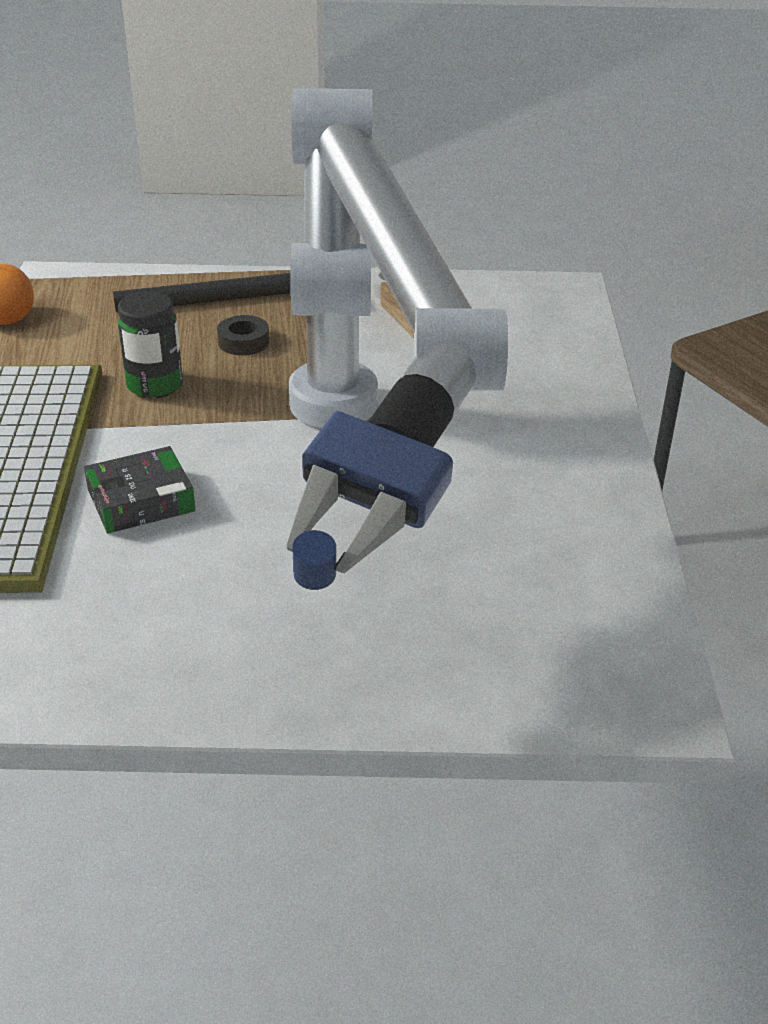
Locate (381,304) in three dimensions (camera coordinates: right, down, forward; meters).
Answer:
(-0.003, -0.249, 1.464)

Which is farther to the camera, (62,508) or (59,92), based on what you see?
(59,92)

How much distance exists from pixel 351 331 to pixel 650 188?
9.655 ft

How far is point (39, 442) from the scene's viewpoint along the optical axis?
120.2 centimetres

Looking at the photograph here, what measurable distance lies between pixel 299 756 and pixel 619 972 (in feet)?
3.323

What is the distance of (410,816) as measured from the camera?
1.938 meters

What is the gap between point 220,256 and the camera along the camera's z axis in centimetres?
347.2

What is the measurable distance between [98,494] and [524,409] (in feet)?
1.494

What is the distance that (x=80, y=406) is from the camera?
1.259m

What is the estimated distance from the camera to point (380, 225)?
3.596 ft

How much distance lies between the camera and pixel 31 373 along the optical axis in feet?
4.274

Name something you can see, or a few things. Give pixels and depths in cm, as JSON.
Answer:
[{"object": "jar", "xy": [150, 344], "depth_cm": 125.2}]

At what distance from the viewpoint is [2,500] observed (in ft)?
3.701

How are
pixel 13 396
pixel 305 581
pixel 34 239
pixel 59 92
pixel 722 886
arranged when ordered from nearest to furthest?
1. pixel 305 581
2. pixel 13 396
3. pixel 722 886
4. pixel 34 239
5. pixel 59 92

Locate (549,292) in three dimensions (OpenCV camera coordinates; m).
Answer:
(0.203, -0.270, 1.499)

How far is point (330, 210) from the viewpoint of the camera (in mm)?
1168

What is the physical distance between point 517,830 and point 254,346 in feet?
3.114

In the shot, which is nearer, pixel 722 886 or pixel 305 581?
pixel 305 581
